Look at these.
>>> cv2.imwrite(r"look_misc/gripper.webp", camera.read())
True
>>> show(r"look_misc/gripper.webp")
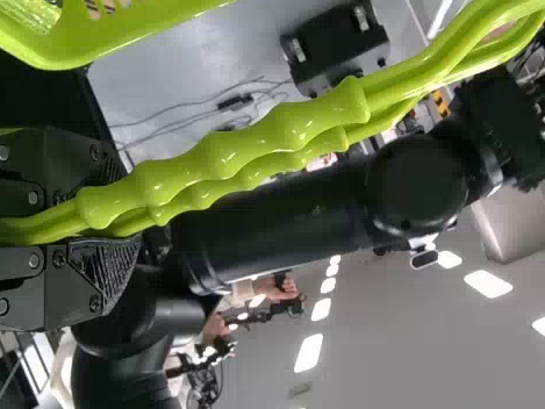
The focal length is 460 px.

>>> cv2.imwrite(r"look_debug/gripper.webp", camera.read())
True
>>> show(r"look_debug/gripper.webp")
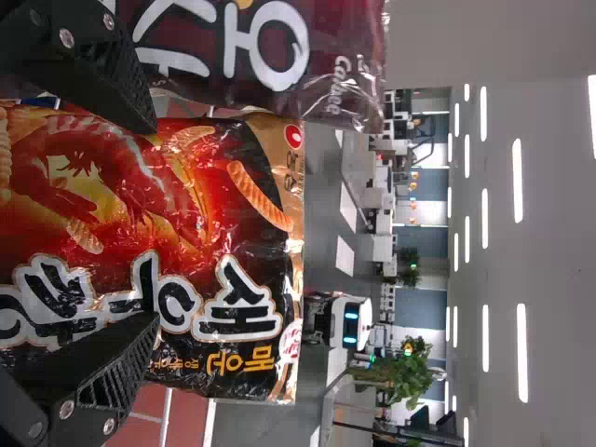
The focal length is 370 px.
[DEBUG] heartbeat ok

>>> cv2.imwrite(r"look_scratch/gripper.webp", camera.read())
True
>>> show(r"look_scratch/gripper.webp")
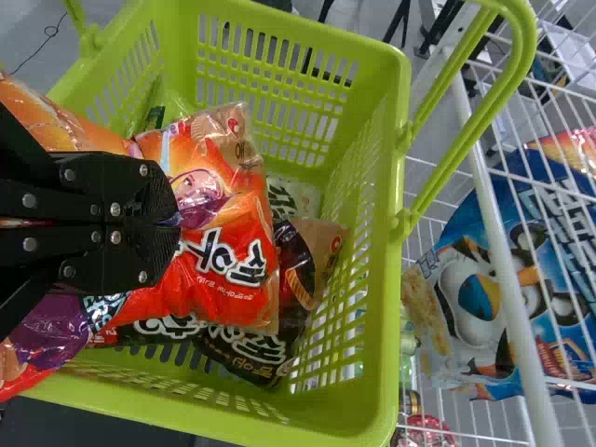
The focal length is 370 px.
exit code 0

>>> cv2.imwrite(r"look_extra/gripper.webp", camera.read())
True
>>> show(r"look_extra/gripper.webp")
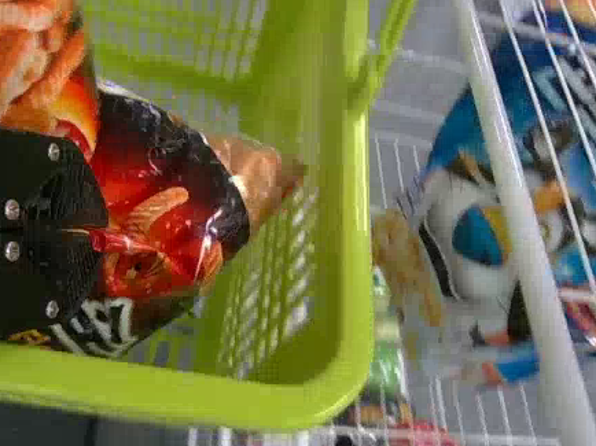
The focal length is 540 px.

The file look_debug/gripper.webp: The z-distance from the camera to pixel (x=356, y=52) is 22 cm.
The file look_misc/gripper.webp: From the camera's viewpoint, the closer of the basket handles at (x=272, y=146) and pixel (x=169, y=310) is the basket handles at (x=272, y=146).
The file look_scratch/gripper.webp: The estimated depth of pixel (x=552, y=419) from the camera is 19 cm.
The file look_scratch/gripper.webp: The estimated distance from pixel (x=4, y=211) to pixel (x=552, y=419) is 25 cm.
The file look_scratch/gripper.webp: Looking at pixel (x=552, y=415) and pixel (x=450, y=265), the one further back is pixel (x=450, y=265).
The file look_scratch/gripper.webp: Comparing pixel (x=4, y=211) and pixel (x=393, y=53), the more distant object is pixel (x=393, y=53).
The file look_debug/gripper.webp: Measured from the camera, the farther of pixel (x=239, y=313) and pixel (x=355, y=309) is pixel (x=355, y=309).
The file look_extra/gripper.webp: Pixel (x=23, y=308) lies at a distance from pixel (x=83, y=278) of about 3 cm.
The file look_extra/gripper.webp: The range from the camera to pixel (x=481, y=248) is 42 cm.
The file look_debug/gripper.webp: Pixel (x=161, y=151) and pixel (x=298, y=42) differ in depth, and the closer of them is pixel (x=161, y=151).
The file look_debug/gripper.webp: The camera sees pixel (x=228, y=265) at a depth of 18 cm.
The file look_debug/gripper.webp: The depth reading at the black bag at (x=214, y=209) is 18 cm.
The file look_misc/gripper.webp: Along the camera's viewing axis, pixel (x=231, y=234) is 35 cm out.
